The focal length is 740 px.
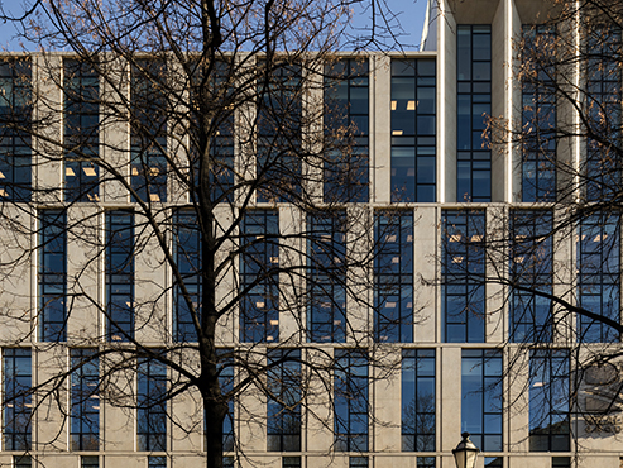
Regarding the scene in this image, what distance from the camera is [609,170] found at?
1046 centimetres

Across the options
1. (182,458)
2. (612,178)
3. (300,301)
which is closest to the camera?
(300,301)

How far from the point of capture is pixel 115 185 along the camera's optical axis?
1329 inches

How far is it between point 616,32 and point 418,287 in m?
24.1

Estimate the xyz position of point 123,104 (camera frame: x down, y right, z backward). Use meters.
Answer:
(-1.59, -2.32, -9.03)

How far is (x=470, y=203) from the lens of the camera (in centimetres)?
3613

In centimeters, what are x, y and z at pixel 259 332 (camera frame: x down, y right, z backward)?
(420, -222, -3176)

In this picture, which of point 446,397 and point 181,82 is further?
point 446,397

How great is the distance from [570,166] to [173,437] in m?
26.2

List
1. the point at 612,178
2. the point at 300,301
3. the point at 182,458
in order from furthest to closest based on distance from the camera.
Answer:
the point at 182,458
the point at 612,178
the point at 300,301

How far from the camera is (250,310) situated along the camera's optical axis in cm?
1111

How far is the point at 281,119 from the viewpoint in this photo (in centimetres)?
852

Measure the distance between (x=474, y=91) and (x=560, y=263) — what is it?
2499cm

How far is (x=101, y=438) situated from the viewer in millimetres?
33045

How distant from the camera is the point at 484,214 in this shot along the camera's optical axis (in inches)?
1394

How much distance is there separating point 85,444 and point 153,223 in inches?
1113

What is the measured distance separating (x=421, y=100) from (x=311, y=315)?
11910mm

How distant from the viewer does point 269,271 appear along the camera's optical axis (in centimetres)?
959

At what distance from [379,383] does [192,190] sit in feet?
87.1

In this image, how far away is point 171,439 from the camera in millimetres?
33684

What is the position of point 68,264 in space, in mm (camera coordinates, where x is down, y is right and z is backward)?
(1443, -11313, -34153)

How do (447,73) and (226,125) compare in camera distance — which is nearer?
(226,125)

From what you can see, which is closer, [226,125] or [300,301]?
[300,301]
